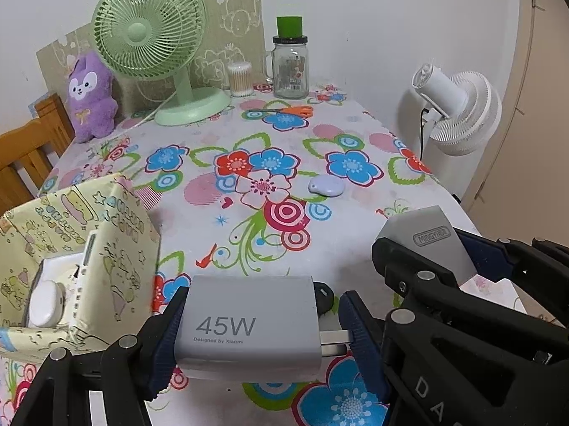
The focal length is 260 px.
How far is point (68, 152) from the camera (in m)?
0.48
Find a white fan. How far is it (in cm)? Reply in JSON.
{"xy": [460, 108], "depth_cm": 50.9}
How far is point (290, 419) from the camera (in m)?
0.15
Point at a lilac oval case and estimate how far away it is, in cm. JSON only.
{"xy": [326, 185], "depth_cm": 29.9}
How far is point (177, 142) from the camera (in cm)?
42.0
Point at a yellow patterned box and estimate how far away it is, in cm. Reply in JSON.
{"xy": [54, 262], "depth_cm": 24.4}
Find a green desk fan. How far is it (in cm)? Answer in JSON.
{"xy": [155, 37], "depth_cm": 29.9}
